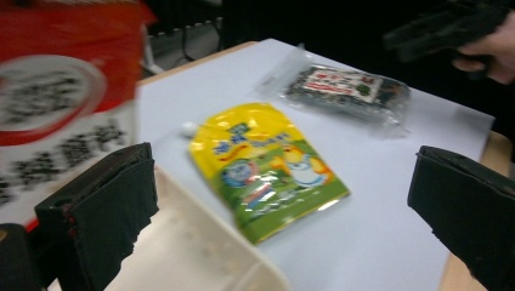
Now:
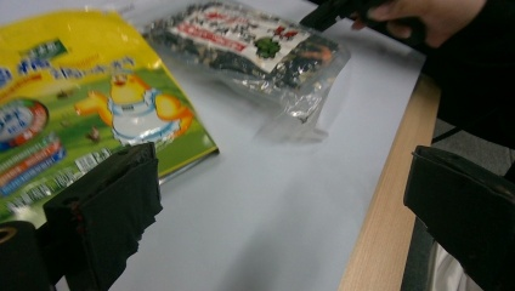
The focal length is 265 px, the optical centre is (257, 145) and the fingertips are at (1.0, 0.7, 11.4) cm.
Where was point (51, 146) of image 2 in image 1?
[265, 185]
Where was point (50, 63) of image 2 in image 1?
[246, 137]
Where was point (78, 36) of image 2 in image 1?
[254, 120]
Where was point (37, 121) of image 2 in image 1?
[253, 171]
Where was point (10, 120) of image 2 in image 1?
[242, 170]
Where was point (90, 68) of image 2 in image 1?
[266, 140]
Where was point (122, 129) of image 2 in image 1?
[297, 177]
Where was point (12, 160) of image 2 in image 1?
[249, 192]
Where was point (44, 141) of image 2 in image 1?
[260, 182]
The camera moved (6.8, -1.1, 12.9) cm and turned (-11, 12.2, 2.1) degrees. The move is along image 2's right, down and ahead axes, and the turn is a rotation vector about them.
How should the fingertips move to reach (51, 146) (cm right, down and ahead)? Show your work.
Match in image 1: (265, 185)
Lens distortion: small
Without the rotation = (265, 185) rotated by (11, -12.2, -2.1) degrees = (209, 135)
Parallax in x = 209 − 51 = 158 px
Pixels from centre = 209 − 257 = -48 px
Depth = (focal length × move right − pixels from centre × move ahead) / parallax = (265 × 6.8 − (-48) × 12.9) / 158 = (1802 − (-619.2)) / 158 = 2421.2 / 158 = 15.3 cm
Right of the camera ≈ -12.1 cm
Down from the camera ≈ 0.0 cm
From the fingertips = (right, down, depth) − fingertips = (-12.1, 0.0, 15.3) − (1.0, 0.7, 11.4) = (-13.1, -0.7, 3.9) cm
Between the fingers? no
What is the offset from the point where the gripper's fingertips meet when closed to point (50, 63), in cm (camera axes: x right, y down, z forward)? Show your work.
Match in image 1: (246, 137)
Lens distortion: small
Without the rotation = (246, 137) rotated by (11, -12.2, -2.1) degrees = (186, 85)
Parallax in x = 186 − 50 = 136 px
Pixels from centre = 186 − 257 = -71 px
Depth = (focal length × move right − pixels from centre × move ahead) / parallax = (265 × 6.8 − (-71) × 12.9) / 136 = (1802 − (-915.9)) / 136 = 2717.9 / 136 = 20.0 cm
Right of the camera ≈ -15.9 cm
Down from the camera ≈ -6.3 cm
From the fingertips = (right, down, depth) − fingertips = (-15.9, -6.3, 20.0) − (1.0, 0.7, 11.4) = (-16.9, -7.0, 8.6) cm
Between the fingers? no
